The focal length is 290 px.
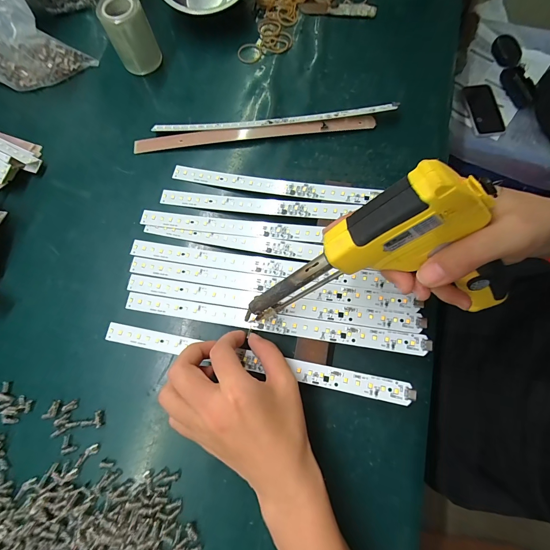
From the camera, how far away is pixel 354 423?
0.264 m

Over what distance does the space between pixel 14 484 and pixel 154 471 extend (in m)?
0.126

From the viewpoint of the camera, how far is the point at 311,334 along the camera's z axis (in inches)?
10.50

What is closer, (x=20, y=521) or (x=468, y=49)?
(x=20, y=521)

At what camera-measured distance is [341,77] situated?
363mm

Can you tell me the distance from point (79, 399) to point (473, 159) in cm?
92.7

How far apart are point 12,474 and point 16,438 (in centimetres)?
2.8

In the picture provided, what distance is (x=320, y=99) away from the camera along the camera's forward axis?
1.156 feet

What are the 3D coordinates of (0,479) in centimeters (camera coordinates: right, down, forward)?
(-24.4, 18.2, 26.1)

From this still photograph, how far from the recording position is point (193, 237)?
0.311 meters

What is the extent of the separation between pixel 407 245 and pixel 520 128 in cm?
84.0

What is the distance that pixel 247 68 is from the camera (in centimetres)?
37.5

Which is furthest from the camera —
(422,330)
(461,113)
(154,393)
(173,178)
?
(461,113)

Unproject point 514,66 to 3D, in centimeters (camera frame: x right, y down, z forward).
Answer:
(63.2, -55.2, 76.8)

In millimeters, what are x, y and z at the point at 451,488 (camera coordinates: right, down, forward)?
(222, 268, 379)

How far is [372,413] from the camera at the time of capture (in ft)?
0.868

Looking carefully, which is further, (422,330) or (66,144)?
(66,144)

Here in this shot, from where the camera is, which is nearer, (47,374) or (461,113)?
(47,374)

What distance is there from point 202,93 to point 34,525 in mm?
473

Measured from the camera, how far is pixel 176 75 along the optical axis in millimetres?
383

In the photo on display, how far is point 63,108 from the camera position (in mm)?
373

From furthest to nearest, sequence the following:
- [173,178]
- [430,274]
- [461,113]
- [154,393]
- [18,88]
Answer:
[461,113]
[18,88]
[173,178]
[154,393]
[430,274]

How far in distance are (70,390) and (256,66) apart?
1.415ft
